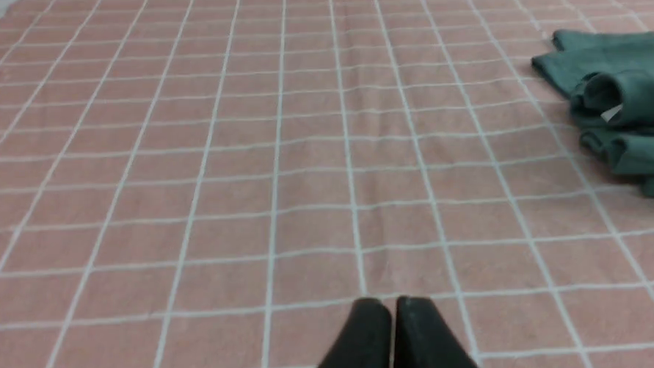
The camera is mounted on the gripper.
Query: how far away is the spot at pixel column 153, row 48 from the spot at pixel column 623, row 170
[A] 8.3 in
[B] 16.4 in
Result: B
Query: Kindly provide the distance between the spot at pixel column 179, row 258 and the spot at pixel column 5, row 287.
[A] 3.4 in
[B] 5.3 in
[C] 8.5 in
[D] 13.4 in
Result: A
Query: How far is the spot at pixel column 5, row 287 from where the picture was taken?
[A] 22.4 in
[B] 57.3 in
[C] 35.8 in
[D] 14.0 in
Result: D
